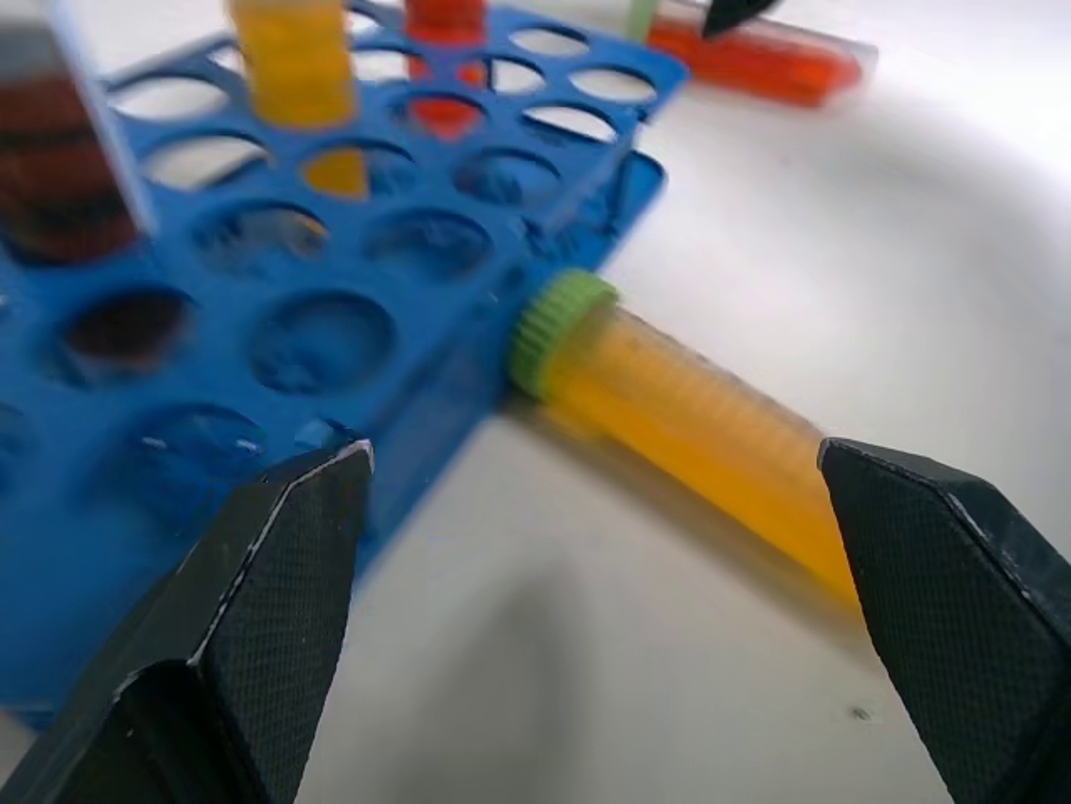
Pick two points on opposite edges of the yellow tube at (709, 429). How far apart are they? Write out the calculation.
Actual span: about 2.7 cm
Opposite edges: (677, 478), (742, 382)
Apparent span = sqrt((742 - 677)^2 + (478 - 382)^2) = 116 px
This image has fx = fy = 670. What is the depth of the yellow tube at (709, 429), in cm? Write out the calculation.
Depth = focal length * actual span / apparent span = 670 * 2.7 / 116 = 15.6 cm
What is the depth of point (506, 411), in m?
0.17
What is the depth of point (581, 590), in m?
0.14
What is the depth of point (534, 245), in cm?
15.6
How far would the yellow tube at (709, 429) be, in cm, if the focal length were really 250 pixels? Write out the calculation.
Depth = focal length * actual span / apparent span = 250 * 2.7 / 116 = 5.8 cm
